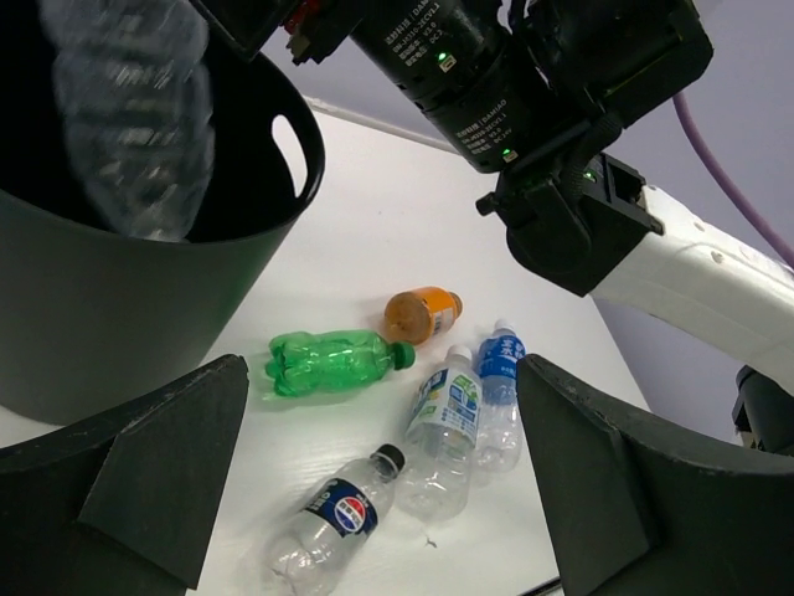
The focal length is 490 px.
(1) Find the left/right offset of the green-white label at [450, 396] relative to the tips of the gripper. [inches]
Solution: About 2.3 inches right, I think.
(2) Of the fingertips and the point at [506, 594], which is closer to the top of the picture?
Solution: The fingertips are closer to the top edge than the point at [506, 594].
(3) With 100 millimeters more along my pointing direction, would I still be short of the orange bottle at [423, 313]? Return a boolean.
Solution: true
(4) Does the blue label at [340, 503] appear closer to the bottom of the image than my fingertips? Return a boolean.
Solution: True.
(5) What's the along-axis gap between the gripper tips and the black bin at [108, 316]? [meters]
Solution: Looks like 0.064 meters.
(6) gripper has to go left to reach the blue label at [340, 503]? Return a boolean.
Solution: true
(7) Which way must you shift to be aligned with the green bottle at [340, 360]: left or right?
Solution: Left, that's it.
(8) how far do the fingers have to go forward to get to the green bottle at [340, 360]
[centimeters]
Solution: The green bottle at [340, 360] is 17.1 centimeters ahead.
